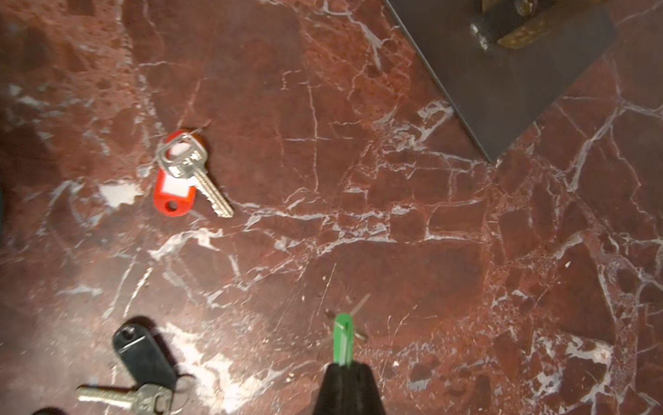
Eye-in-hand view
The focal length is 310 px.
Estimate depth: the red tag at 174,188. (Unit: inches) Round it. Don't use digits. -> Seven inches
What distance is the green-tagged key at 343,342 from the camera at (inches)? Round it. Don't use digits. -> Four inches
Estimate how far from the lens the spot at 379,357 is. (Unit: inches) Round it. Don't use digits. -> Nine inches
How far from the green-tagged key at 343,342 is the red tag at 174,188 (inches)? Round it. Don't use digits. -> Five inches
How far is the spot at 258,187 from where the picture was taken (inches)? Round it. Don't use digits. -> Eight inches
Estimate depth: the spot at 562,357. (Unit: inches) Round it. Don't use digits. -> Ten inches
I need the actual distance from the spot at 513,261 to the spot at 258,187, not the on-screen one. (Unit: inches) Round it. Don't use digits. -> Eight inches
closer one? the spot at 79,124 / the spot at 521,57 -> The spot at 79,124
